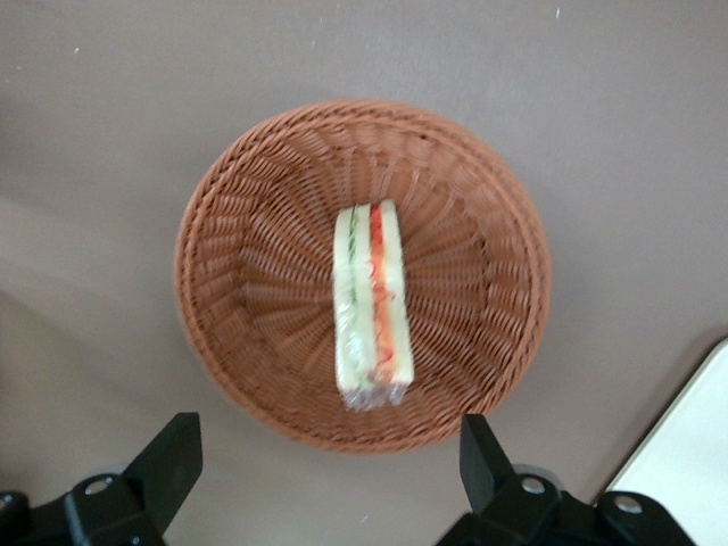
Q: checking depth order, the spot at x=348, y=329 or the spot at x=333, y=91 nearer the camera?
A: spot at x=348, y=329
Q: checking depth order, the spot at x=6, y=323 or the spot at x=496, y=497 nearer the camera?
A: spot at x=496, y=497
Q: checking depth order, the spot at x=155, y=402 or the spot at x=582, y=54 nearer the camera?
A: spot at x=582, y=54
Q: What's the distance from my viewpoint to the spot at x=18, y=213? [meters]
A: 0.417
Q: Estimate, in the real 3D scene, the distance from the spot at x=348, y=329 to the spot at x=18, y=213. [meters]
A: 0.355
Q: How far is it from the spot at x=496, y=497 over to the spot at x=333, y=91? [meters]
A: 0.327
